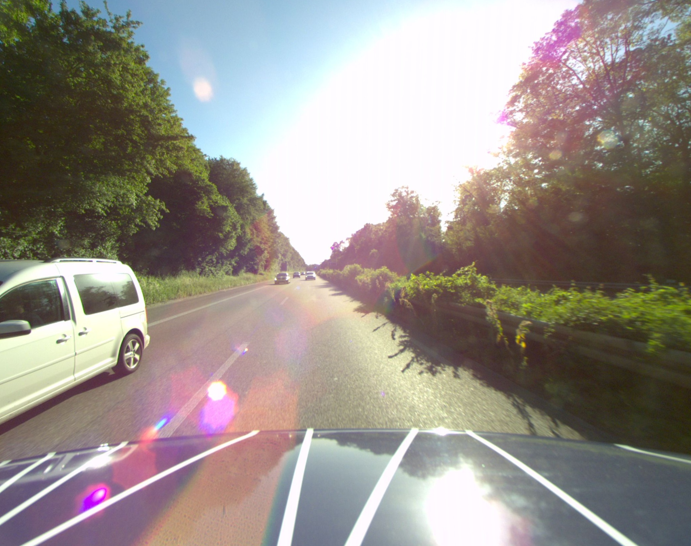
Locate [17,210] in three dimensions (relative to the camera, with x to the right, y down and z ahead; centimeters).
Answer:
(-1542, -295, 1279)

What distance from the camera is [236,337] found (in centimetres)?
777

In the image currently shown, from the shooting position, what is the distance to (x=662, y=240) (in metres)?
19.3

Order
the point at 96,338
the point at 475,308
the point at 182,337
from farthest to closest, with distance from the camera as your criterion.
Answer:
the point at 182,337 > the point at 475,308 > the point at 96,338

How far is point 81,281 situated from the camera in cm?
379

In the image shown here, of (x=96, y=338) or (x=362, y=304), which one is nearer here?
(x=96, y=338)

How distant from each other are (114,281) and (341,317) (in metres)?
7.50

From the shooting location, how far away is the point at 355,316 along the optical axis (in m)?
11.0

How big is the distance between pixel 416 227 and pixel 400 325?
2779 inches

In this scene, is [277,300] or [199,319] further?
[277,300]

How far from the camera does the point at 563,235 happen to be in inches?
1050

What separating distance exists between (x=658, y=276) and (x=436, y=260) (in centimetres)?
3030

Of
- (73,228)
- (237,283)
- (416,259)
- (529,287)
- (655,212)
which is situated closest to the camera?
(73,228)

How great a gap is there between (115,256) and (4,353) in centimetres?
1870

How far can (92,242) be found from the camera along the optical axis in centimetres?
1552

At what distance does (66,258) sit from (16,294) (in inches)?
546

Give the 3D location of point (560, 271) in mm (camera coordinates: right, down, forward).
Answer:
(16336, -89, 26054)

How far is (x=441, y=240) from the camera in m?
49.3

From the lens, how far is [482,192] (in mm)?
58292

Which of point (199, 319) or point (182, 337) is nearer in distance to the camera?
point (182, 337)

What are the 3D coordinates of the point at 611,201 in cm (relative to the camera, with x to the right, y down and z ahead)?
(1622, -442, 2122)

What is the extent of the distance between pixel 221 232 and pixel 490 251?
28.9 meters

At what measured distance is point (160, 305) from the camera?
15.5 meters
